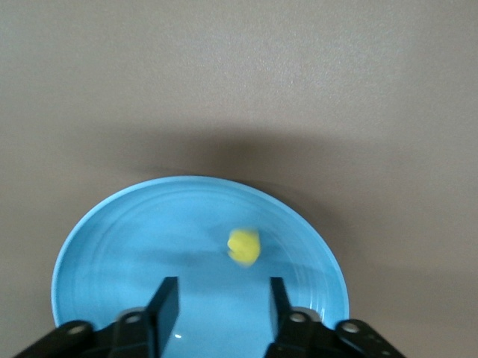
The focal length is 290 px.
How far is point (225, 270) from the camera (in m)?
0.203
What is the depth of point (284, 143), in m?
0.184
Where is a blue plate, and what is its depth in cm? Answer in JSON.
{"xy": [166, 227], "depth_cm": 19.5}
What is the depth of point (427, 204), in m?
0.191
